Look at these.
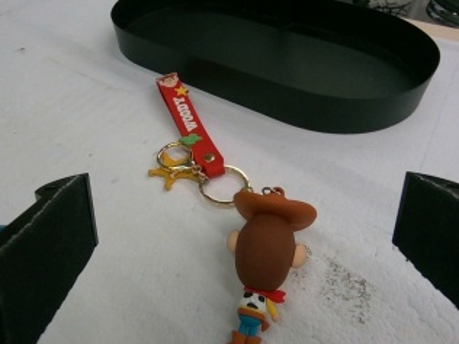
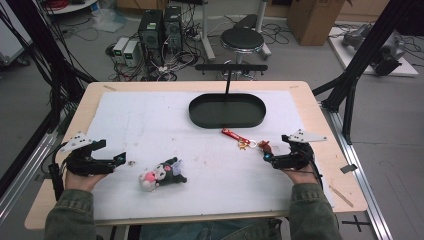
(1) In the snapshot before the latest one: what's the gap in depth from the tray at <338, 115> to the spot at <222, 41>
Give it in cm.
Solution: 10.2 cm
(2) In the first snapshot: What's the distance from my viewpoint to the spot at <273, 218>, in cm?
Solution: 14.5 cm
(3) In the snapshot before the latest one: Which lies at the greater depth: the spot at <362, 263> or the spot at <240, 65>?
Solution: the spot at <240, 65>
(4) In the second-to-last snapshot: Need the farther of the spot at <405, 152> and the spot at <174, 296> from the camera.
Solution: the spot at <405, 152>
